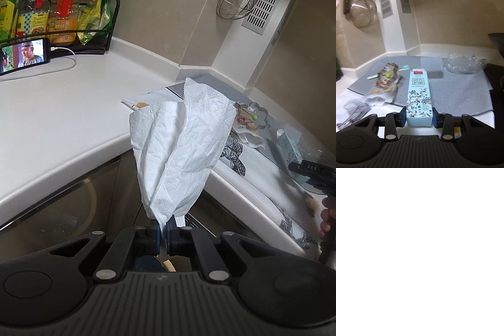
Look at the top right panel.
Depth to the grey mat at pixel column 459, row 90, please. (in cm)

22.7 cm

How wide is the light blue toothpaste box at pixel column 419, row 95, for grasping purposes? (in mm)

36 mm

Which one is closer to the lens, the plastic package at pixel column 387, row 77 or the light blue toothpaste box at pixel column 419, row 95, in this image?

the light blue toothpaste box

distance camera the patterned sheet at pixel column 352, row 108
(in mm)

221 mm

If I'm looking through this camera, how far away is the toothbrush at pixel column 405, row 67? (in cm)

37.8 cm

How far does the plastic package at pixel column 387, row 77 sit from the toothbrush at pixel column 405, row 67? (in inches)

4.8 in

